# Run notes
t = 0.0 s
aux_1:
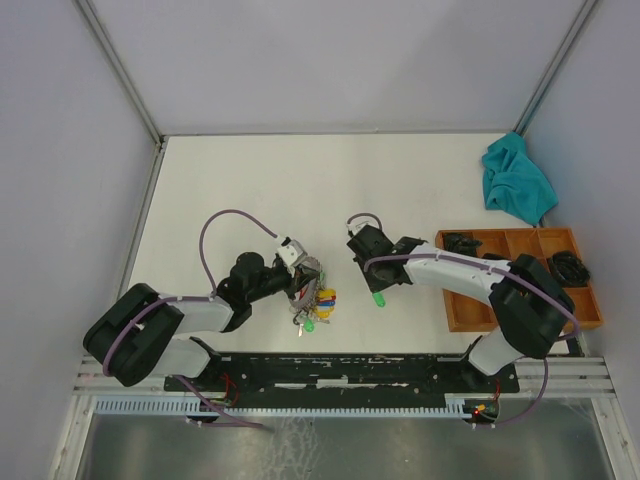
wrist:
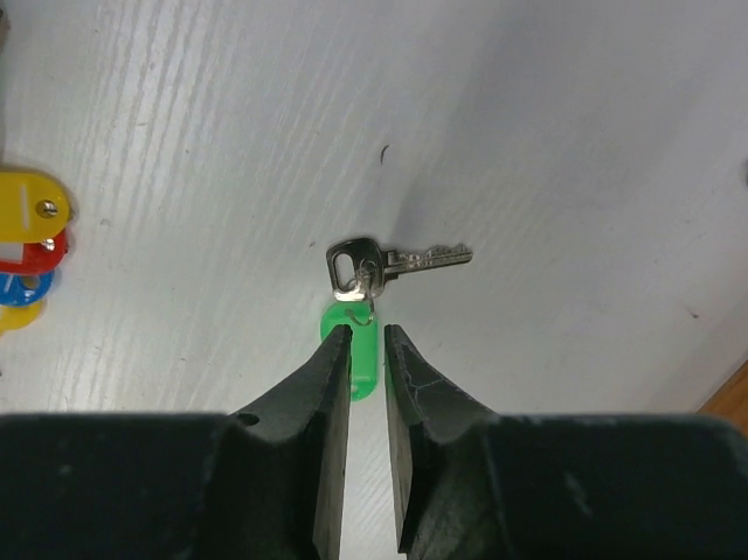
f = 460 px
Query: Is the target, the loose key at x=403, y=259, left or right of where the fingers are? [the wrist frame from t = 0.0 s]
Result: For the loose key at x=403, y=259, it's right.
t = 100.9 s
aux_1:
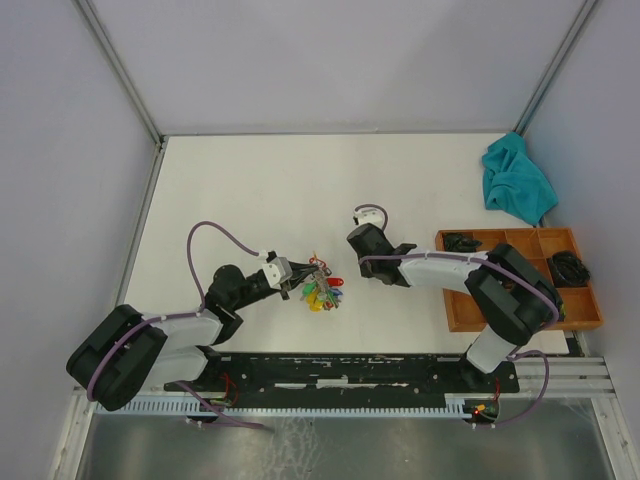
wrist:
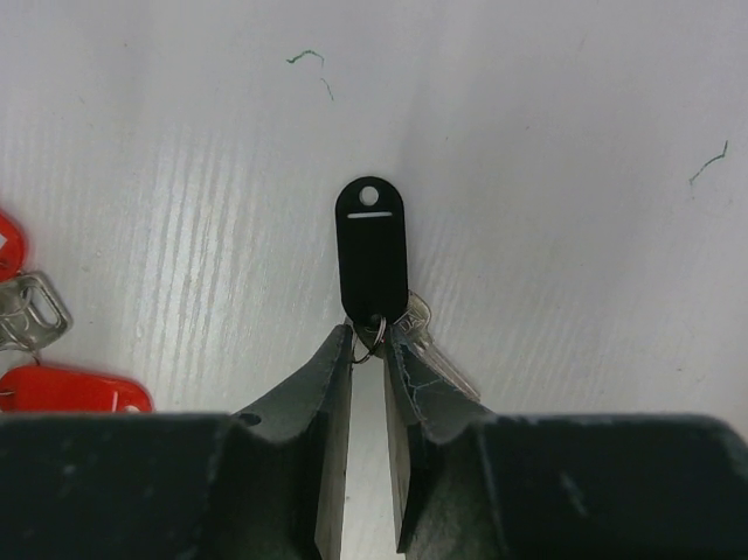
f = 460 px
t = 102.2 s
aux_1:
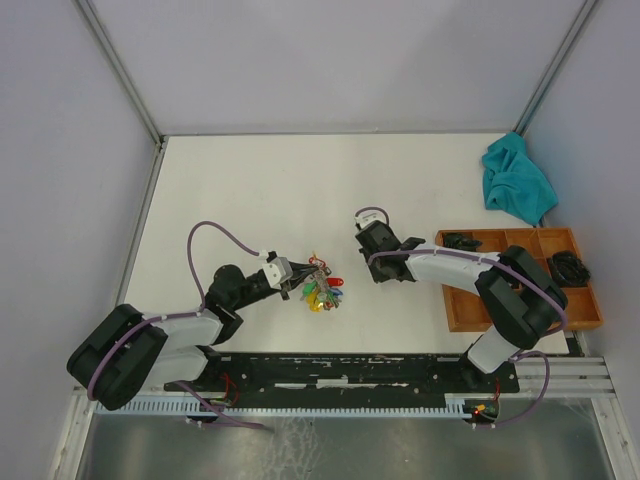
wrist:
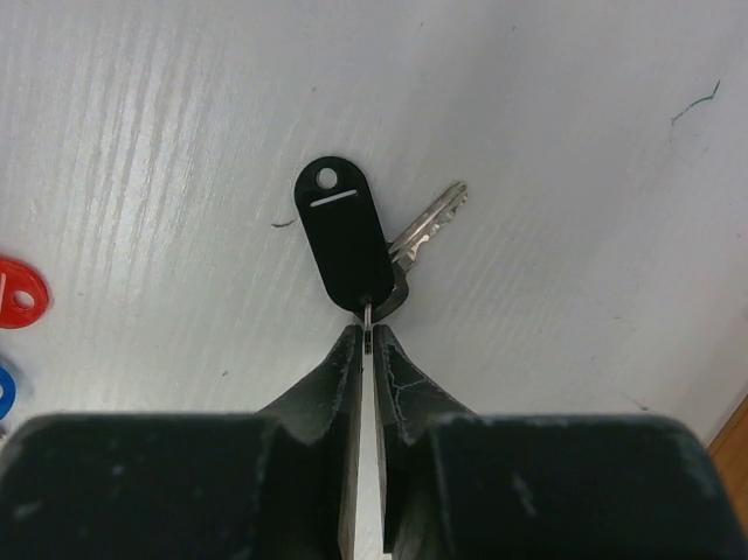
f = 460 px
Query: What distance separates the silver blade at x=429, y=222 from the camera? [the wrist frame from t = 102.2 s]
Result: 14.2cm from the camera.
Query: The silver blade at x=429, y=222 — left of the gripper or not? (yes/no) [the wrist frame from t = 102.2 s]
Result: no
